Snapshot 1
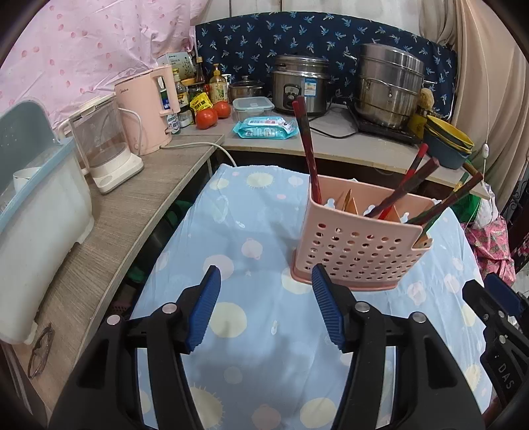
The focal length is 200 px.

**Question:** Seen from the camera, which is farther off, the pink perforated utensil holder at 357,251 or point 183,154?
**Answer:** Point 183,154

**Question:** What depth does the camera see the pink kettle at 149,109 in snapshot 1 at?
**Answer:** About 44.4 cm

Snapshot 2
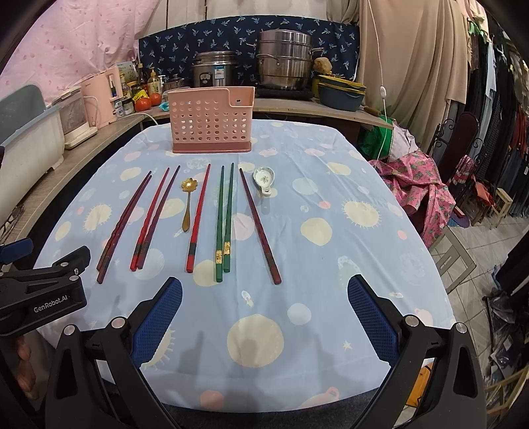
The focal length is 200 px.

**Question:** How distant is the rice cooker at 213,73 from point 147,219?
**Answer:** About 92.4 cm

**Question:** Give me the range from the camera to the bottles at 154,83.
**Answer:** About 87.4 cm

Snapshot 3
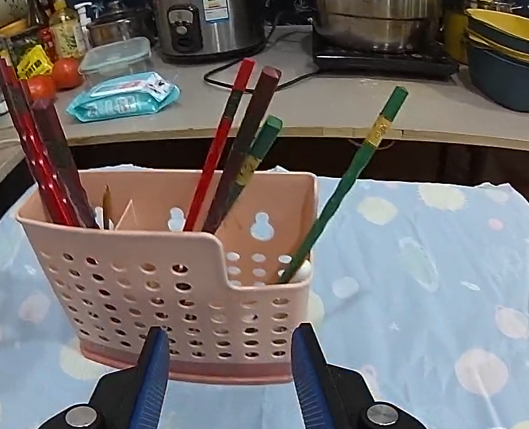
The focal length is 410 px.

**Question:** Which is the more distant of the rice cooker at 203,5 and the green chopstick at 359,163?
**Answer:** The rice cooker

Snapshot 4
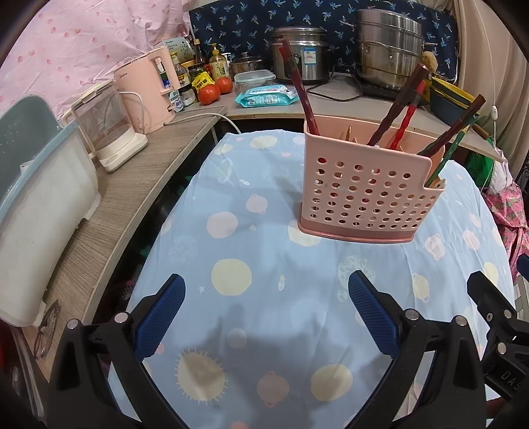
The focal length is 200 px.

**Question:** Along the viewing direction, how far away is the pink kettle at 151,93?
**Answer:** About 43.8 cm

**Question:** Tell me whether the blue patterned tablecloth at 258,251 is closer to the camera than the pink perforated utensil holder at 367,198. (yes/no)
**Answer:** No

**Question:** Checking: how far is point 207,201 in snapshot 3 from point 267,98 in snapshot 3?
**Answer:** About 12.5 cm

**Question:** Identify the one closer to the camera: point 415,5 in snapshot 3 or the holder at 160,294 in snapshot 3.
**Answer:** The holder at 160,294 in snapshot 3

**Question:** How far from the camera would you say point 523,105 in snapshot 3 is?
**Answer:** About 60.4 cm

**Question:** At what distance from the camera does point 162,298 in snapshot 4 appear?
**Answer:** About 7.8 cm

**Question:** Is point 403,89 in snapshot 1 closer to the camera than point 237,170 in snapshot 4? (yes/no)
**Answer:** No

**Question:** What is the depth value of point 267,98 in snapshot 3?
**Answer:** About 15.4 cm

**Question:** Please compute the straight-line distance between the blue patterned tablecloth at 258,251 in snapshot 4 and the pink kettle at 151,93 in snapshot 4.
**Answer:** About 53.6 cm

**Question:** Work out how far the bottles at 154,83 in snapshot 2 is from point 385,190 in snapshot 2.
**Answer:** About 128.6 cm

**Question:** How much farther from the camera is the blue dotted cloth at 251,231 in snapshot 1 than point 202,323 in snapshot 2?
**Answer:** 18.0 cm

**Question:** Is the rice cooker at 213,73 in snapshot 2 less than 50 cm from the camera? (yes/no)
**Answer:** No

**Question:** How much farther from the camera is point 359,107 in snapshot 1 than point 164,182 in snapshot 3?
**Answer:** 40.2 cm

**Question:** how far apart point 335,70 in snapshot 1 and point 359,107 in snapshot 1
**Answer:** About 34.3 cm

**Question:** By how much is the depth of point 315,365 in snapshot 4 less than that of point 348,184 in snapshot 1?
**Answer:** 6.2 cm

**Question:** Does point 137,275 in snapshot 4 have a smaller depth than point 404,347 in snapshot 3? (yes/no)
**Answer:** No

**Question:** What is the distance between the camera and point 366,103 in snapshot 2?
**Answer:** About 104.7 cm

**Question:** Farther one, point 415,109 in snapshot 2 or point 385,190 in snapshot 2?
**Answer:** Point 415,109 in snapshot 2

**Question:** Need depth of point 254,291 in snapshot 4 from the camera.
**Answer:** About 23.6 cm

